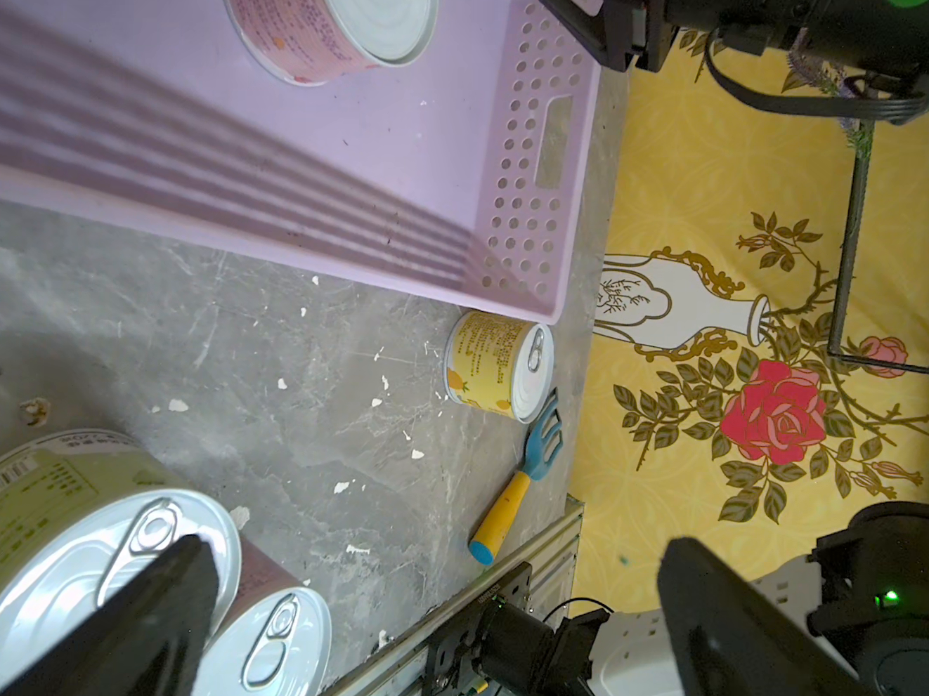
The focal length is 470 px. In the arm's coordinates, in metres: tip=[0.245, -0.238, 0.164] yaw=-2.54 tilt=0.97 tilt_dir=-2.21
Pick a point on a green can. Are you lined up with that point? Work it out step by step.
Green can: at (45, 522)
Where the gripper would land, going straight down: (106, 383)
Gap right in the picture ≈ -0.037 m
Gap up in the picture ≈ -0.016 m
Picture right, in the arm's axes = (cos(yaw), sin(yaw)) = (cos(-2.54), sin(-2.54)) = (-0.824, -0.566)
Picture up, in the arm's axes = (-sin(yaw), cos(yaw)) = (0.566, -0.824)
Move = gap right * picture right + gap up * picture up = -0.037 * (-0.824, -0.566) + (-0.016) * (0.566, -0.824) = (0.021, 0.034) m
New position = tip + move = (0.245, -0.238) + (0.021, 0.034) = (0.266, -0.204) m
Length of the move = sqrt(0.021^2 + 0.034^2) = 0.040 m
Lined up (within 0.02 m)? 0.040 >= 0.02, so no
